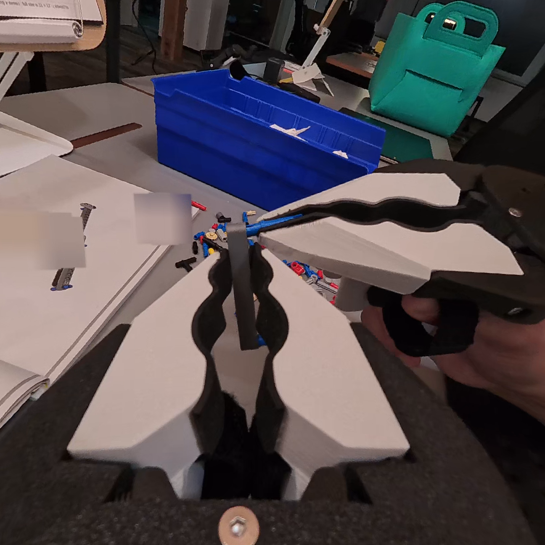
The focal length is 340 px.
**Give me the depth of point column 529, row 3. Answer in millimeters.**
5208

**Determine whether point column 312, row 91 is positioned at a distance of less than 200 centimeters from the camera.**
Yes.

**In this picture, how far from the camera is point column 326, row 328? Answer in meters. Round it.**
0.10

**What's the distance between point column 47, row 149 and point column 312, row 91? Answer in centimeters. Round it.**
105

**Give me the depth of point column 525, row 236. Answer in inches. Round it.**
6

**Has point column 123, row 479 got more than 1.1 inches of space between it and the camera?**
Yes.

